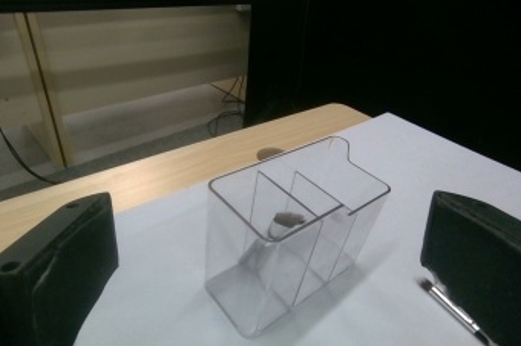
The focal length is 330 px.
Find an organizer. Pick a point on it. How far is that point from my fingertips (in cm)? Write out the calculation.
Where the fingertips would meet: pixel (263, 205), depth ≈ 11.4 cm
Organizer: pixel (294, 207), depth ≈ 20.8 cm
Forward = object depth - fingertip depth = 20.8 - 11.4 = 9.4 cm
Right of the fingertips ≈ 2.8 cm
Down from the fingertips ≈ 0.7 cm
Straight-line distance = √(forward² + right² + down²) = √(9.4² + 2.8² + 0.7²) = 9.8 cm
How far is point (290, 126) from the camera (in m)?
0.538
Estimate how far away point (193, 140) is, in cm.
173.7
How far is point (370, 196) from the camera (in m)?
0.254
